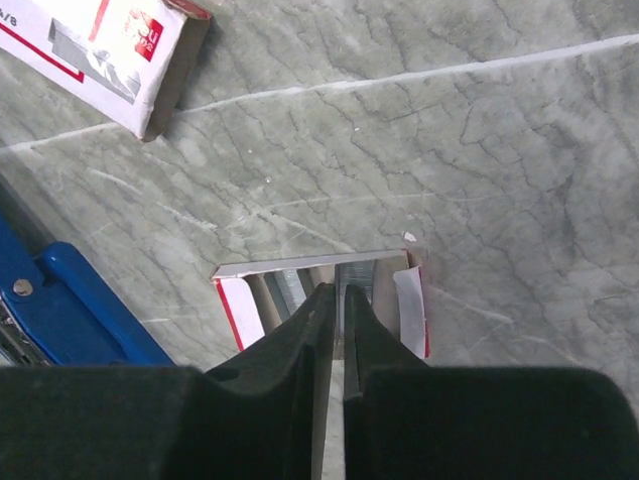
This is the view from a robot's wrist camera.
**Question:** left or right for the blue stapler
Answer in a sentence.
**Answer:** I'd say left.

